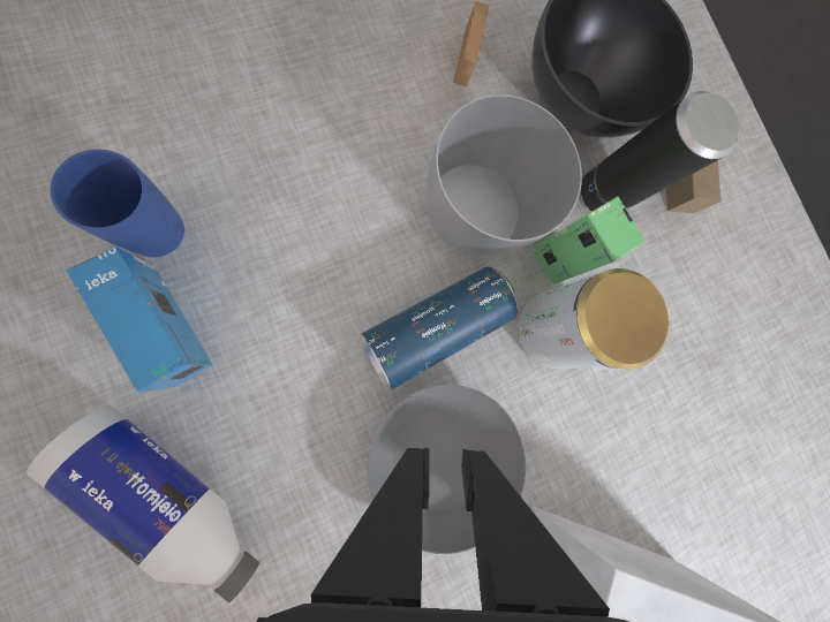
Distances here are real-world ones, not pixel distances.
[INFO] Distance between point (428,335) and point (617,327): 5.4 in
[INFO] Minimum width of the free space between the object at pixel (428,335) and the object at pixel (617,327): 0.5 in
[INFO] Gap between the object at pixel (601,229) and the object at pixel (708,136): 1.7 in
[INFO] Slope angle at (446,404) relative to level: 45 deg
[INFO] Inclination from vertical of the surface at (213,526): 32 deg
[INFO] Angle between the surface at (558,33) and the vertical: 36 deg
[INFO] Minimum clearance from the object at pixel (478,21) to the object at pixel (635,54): 1.9 in
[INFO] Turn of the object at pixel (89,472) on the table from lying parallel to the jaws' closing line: 39 deg
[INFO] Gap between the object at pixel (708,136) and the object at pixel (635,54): 0.2 in
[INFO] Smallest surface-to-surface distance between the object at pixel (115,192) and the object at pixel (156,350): 0.2 in
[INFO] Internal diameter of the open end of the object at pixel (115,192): 2.0 in
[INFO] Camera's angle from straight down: 12 deg
